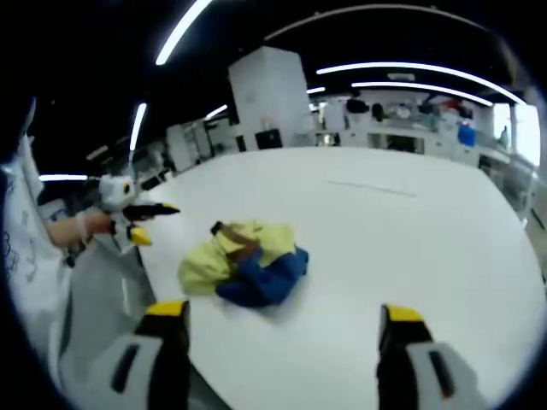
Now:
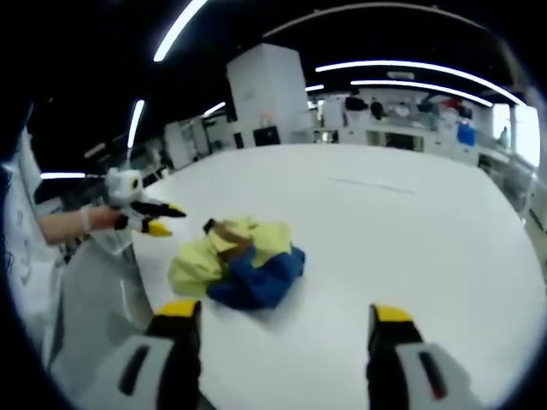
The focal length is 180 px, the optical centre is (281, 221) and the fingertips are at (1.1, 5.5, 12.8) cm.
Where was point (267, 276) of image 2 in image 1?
[273, 275]
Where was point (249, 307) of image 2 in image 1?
[256, 304]
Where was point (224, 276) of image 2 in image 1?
[232, 275]
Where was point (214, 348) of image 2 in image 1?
[220, 344]
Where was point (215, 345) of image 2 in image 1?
[222, 341]
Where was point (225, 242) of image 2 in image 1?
[233, 243]
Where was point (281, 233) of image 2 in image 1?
[286, 235]
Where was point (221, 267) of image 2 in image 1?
[230, 267]
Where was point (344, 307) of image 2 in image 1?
[346, 305]
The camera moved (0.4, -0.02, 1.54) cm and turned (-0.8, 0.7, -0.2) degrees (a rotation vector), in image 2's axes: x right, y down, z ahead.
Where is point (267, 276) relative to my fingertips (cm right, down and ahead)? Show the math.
In image 1: (273, 275)
Lens distortion: small
With the camera's turn undone = (273, 275) rotated by (0.8, -0.7, 0.2) degrees = (271, 272)
Disparity in x = 271 - 267 = 4 px, too small to triangulate
Depth: about 20.8 cm
Right of the camera: about -1.6 cm
Down from the camera: about 6.6 cm
Offset = (right, down, depth) - fingertips = (-1.6, 6.6, 20.8) - (1.1, 5.5, 12.8) = (-2.7, 1.1, 8.0) cm
Between the fingers? no
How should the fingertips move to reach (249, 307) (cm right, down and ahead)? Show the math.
In image 1: (256, 304)
Lens distortion: small
With the camera's turn undone = (256, 304) rotated by (0.8, -0.7, 0.2) degrees = (254, 301)
Disparity in y = 301 - 307 = -6 px, too small to triangulate
Depth: about 21.8 cm
Right of the camera: about -4.2 cm
Down from the camera: about 11.4 cm
Offset = (right, down, depth) - fingertips = (-4.2, 11.4, 21.8) - (1.1, 5.5, 12.8) = (-5.3, 5.9, 9.0) cm
Between the fingers? no
